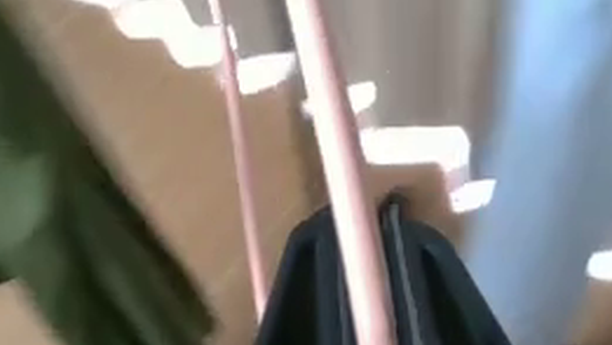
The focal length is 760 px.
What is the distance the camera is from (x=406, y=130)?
4.129ft

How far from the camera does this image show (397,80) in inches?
46.20

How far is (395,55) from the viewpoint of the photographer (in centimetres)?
112.9

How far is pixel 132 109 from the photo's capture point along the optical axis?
4.849 feet

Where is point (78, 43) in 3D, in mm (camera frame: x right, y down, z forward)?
(-463, -259, 1608)

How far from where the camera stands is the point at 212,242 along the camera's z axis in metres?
1.282

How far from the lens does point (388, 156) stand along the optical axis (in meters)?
1.248

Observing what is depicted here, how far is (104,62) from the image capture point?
1.563 m

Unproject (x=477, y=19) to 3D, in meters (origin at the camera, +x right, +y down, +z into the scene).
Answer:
(0.219, -0.190, 0.999)

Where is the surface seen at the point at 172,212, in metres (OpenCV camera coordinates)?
(-0.231, 0.072, 1.341)

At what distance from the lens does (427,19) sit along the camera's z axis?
3.419 ft

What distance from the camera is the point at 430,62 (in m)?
1.104
